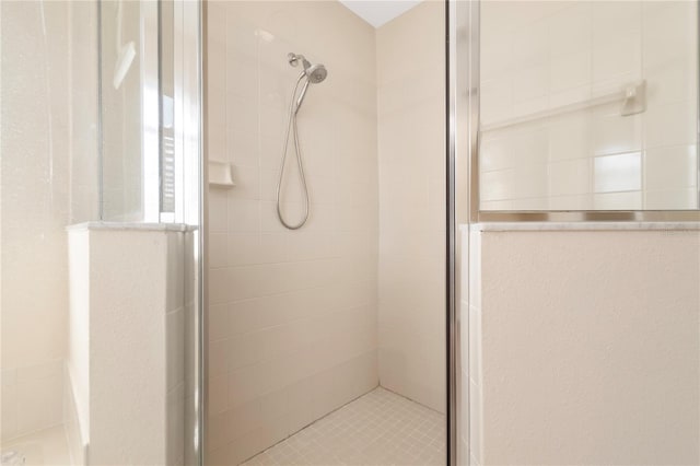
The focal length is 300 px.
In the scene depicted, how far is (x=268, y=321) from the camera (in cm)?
125

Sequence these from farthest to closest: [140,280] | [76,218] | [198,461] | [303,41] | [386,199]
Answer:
[386,199] > [303,41] > [76,218] > [198,461] > [140,280]

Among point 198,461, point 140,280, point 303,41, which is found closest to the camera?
point 140,280

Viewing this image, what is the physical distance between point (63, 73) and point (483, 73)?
1.25 meters

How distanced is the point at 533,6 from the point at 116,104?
147 cm

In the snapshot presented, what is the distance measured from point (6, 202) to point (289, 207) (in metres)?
0.85

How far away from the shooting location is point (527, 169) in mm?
979

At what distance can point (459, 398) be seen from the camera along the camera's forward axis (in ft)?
2.00

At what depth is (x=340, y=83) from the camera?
1552mm

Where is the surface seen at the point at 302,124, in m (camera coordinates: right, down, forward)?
(-0.22, -0.50, 1.37)

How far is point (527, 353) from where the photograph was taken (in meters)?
0.54

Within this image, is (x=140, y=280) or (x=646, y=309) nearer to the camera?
(x=646, y=309)

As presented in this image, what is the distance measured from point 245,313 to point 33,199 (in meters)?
0.73

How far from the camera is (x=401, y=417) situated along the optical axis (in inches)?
55.9

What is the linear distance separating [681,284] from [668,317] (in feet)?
0.20

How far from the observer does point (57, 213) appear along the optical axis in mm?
904

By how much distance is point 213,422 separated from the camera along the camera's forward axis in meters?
1.07

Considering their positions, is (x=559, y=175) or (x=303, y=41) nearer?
(x=559, y=175)

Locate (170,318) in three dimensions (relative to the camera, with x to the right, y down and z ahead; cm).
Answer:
(-42, 20, 69)

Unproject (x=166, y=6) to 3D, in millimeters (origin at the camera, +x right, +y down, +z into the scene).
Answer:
(-516, -639, 836)

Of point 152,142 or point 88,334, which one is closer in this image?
point 88,334

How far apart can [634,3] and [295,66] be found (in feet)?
3.93

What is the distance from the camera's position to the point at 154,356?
656 millimetres
